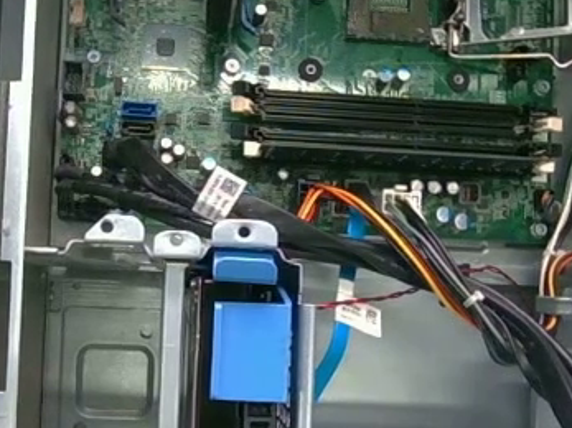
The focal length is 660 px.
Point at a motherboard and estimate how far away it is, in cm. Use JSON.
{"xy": [262, 7], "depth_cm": 31.0}
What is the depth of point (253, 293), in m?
0.177
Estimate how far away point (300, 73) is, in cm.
31.9
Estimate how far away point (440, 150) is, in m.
0.312
